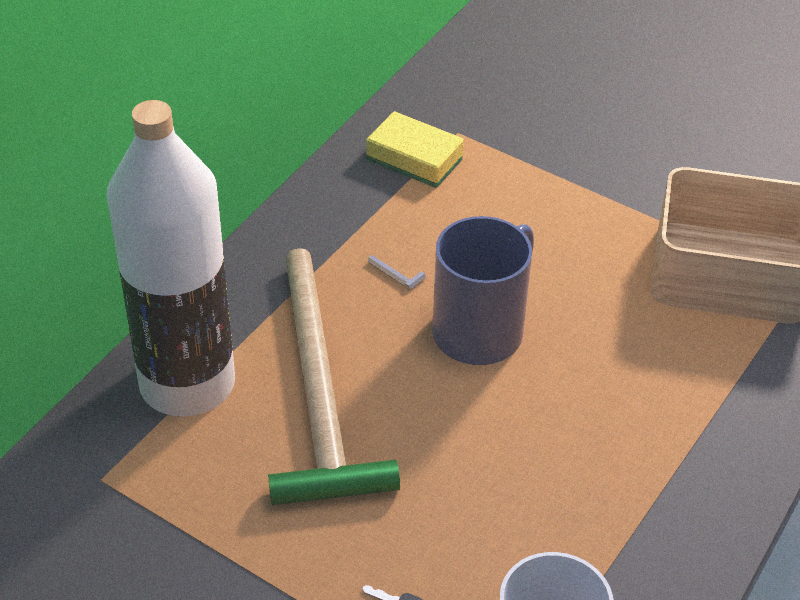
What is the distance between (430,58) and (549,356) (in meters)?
0.475

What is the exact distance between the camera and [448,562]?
121.7cm

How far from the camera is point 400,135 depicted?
61.24 inches

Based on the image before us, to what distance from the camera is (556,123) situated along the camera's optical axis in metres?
1.623

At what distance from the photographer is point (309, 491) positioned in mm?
1241

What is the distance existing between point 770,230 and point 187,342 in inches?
24.13

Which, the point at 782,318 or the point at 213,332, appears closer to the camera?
the point at 213,332

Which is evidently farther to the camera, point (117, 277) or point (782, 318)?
point (117, 277)

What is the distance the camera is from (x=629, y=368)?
1.371 meters

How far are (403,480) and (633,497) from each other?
7.81 inches

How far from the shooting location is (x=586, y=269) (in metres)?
1.462

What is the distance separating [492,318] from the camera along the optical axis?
52.22 inches

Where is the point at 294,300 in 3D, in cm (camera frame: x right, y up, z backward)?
(-10.0, 0.0, -139.8)

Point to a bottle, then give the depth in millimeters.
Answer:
(172,268), 1190 millimeters

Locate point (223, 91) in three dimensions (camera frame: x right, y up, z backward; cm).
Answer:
(-21.0, 24.8, -175.1)

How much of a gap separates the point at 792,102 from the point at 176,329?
794 millimetres

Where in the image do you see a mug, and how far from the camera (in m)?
[481,306], 1.314 m

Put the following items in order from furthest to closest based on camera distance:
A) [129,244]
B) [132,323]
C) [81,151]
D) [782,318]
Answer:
[81,151], [782,318], [132,323], [129,244]

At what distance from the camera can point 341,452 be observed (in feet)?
4.166
